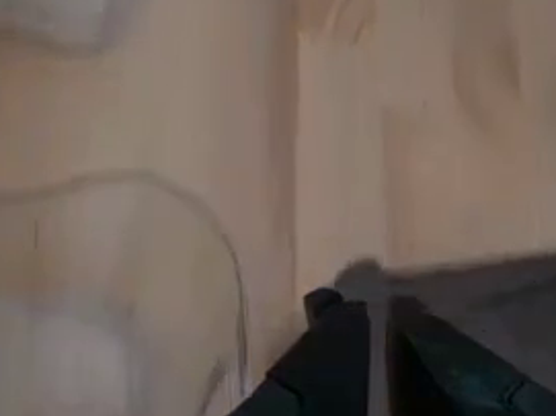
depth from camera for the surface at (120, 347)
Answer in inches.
Roughly 11.0 in.
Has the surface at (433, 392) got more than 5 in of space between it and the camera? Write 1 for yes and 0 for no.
0
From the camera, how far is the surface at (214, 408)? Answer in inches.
Roughly 11.2 in.
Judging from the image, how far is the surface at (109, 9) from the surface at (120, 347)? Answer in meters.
Roughly 0.170 m.
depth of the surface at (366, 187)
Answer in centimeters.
Roughly 35.9 cm.
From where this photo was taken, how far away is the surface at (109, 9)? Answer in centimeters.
Roughly 34.1 cm.
